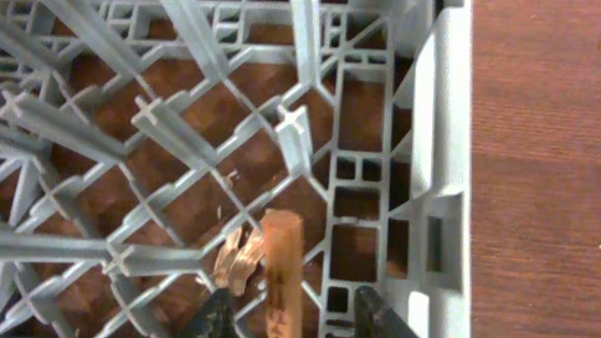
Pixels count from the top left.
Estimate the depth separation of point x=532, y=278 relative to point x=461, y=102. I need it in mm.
83 millimeters
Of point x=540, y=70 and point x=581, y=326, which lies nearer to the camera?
point x=581, y=326
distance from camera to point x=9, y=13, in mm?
249 millimeters
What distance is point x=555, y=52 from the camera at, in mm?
240 millimeters
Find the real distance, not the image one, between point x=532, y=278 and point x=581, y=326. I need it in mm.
32 millimeters
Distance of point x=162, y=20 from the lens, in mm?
258 millimeters
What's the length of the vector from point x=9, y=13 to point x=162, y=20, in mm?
94 millimeters
